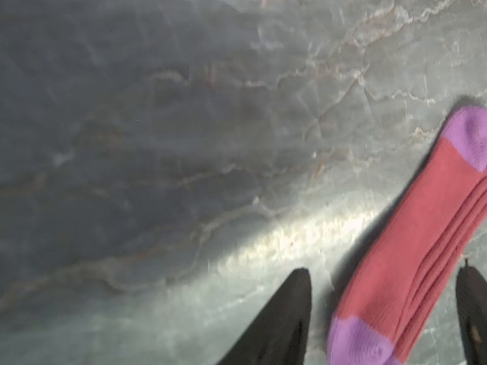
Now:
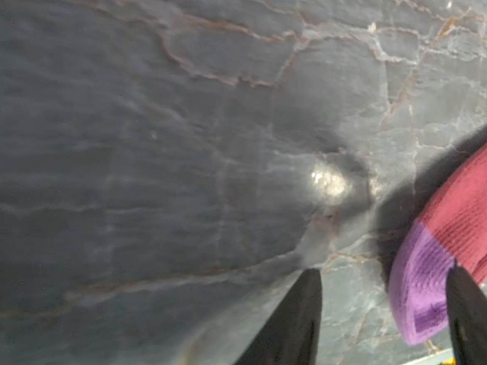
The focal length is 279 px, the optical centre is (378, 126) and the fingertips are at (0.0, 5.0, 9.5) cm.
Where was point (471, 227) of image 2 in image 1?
[386, 301]
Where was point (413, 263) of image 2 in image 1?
[343, 346]
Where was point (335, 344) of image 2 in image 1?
out of view
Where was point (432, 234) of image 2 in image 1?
[355, 317]
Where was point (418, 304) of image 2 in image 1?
out of view
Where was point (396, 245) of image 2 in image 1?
[325, 336]
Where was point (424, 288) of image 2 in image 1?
[361, 360]
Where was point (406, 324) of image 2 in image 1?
out of view
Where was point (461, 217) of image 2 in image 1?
[377, 295]
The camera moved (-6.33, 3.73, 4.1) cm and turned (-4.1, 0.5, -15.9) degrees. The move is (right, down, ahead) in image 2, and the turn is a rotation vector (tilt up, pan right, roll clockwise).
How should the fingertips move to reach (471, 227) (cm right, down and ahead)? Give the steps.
Same point in image 1: (386, 301)
Lens distortion: small
Without the rotation = (386, 301) rotated by (4.1, -0.5, 15.9) degrees = (340, 270)
Shift in x = 340 - 471 = -131 px
Pixels from centre = 340 - 378 = -38 px
Depth = (focal length × move right - pixels from centre × move ahead) / shift = (279 × (-6.33) - (-38) × 4.1) / (-131) = (-1766.07 - (-155.8)) / (-131) = -1610.27 / (-131) = 12.3 cm
Right of the camera ≈ 4.1 cm
Down from the camera ≈ 4.2 cm
Offset = (right, down, depth) - fingertips = (4.1, 4.2, 12.3) - (0.0, 5.0, 9.5) = (4.1, -0.8, 2.8) cm
Between the fingers? no
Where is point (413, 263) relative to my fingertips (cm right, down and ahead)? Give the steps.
Same point in image 1: (343, 346)
Lens distortion: small
Without the rotation = (343, 346) rotated by (4.1, -0.5, 15.9) degrees = (289, 299)
Shift in x = 289 - 413 = -124 px
Pixels from centre = 289 - 378 = -89 px
Depth = (focal length × move right - pixels from centre × move ahead) / shift = (279 × (-6.33) - (-89) × 4.1) / (-124) = (-1766.07 - (-364.9)) / (-124) = -1401.17 / (-124) = 11.3 cm
Right of the camera ≈ 1.4 cm
Down from the camera ≈ 5.2 cm
Offset = (right, down, depth) - fingertips = (1.4, 5.2, 11.3) - (0.0, 5.0, 9.5) = (1.4, 0.2, 1.8) cm
Between the fingers? no
